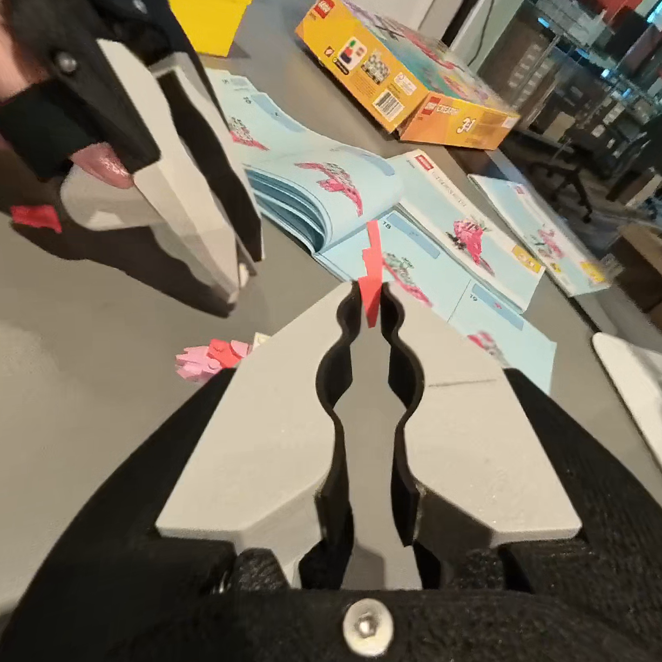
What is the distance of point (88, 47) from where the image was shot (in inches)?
5.76

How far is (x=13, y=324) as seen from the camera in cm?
18.2

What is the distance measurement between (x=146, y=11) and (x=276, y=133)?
0.615 ft

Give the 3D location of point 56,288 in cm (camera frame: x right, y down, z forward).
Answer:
(-11.5, -1.9, 20.0)

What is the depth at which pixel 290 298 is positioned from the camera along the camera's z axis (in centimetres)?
25.8

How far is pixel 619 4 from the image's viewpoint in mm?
3073

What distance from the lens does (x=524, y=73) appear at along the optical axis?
3.260m

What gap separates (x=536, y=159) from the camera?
12.225ft

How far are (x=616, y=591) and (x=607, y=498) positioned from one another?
0.048 feet

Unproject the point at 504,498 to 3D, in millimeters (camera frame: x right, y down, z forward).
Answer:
(28, 26, 66)

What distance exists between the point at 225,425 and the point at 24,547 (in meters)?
0.103

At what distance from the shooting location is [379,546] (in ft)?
0.617

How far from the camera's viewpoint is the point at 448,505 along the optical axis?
0.217ft

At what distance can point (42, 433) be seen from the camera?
0.163 meters

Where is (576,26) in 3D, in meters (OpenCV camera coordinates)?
(1.749, -2.152, 2.866)
